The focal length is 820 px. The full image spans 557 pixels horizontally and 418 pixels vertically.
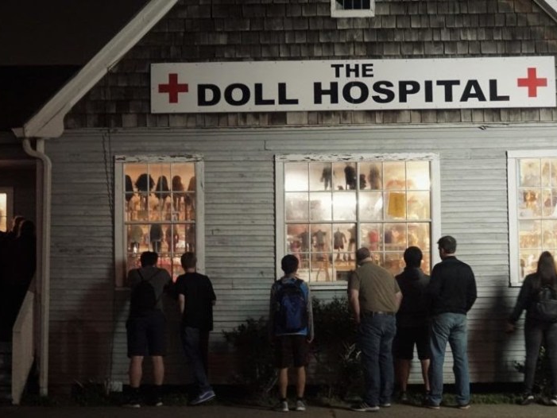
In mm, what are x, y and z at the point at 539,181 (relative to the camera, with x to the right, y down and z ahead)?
(3472, -365, 10875)

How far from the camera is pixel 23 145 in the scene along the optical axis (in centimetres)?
1079

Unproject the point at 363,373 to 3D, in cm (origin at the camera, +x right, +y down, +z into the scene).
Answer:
(106, 205, 1015)

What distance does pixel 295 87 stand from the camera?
35.7 feet

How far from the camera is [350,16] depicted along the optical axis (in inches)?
430

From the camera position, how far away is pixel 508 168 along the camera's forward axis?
1082 centimetres

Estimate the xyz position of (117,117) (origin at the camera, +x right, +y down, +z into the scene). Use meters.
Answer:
(-2.16, -1.23, 10.94)

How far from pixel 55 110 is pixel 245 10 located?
286cm

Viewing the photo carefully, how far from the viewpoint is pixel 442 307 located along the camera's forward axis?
9594 mm

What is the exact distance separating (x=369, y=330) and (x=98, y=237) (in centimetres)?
388

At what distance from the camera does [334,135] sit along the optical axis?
1089 centimetres

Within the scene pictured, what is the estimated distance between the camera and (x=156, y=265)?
10.6 m

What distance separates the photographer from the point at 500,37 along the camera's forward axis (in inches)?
429

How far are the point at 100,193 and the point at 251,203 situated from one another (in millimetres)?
2032

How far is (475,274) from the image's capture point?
10.8 metres

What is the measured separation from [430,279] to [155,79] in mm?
4472

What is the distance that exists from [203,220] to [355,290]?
2.46 metres

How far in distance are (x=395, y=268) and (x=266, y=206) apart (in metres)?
1.93
